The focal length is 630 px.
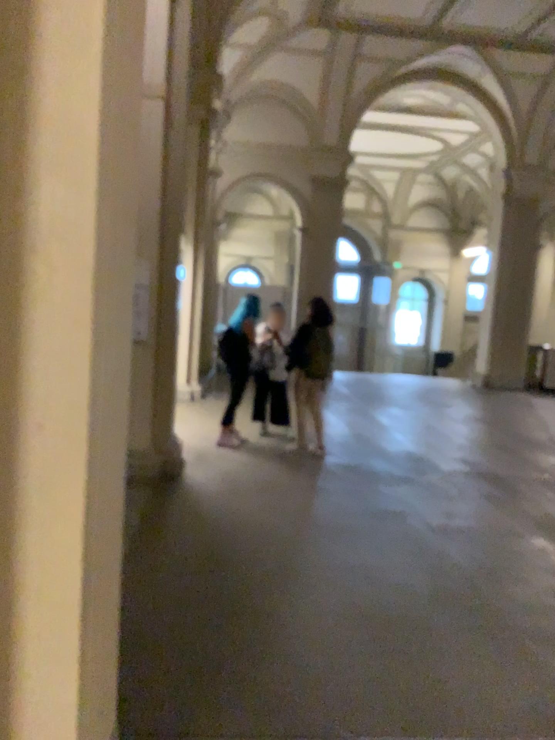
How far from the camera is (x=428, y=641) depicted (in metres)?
2.96

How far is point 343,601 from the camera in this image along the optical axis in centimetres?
332

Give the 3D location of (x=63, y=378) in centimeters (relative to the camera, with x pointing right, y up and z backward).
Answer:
(-44, -2, -128)

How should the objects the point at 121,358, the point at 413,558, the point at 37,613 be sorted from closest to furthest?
the point at 37,613, the point at 121,358, the point at 413,558

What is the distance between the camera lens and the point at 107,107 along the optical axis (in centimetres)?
130

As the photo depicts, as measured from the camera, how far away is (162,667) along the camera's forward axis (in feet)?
8.58

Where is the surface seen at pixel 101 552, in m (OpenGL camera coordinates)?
(-0.46, -0.48, -1.62)

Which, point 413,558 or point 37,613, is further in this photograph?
point 413,558

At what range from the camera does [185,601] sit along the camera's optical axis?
10.5 ft

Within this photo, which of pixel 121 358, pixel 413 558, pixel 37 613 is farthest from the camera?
pixel 413 558

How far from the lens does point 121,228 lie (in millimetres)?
1553

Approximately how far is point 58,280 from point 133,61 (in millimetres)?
619

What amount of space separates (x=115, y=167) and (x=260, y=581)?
8.71 feet

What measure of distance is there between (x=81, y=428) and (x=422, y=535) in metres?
3.55

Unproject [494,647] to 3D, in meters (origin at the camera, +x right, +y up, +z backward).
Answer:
(1.02, -1.32, -2.96)

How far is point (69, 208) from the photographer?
125 centimetres

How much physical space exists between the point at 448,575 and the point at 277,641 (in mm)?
1340

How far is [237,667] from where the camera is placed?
8.69ft

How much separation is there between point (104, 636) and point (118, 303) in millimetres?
895

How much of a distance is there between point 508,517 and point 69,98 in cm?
455

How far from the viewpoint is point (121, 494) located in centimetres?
180
